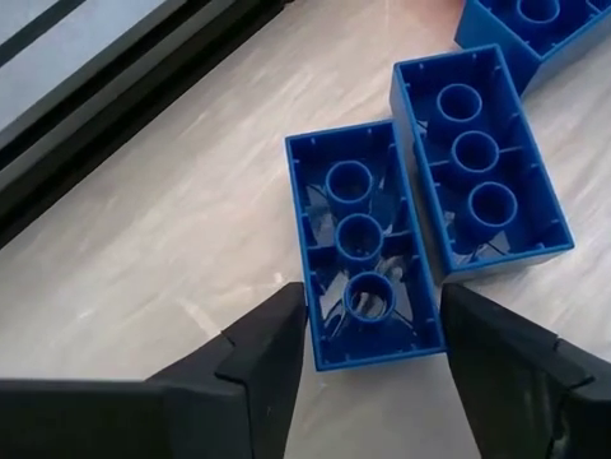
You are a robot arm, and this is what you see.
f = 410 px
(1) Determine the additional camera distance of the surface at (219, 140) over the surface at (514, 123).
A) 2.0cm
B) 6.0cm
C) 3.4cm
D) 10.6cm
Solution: C
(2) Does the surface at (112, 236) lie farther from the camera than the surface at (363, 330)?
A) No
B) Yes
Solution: B
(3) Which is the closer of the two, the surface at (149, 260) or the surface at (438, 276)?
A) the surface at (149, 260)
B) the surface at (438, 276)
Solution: B
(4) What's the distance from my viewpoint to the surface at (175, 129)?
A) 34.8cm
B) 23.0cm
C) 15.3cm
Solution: C
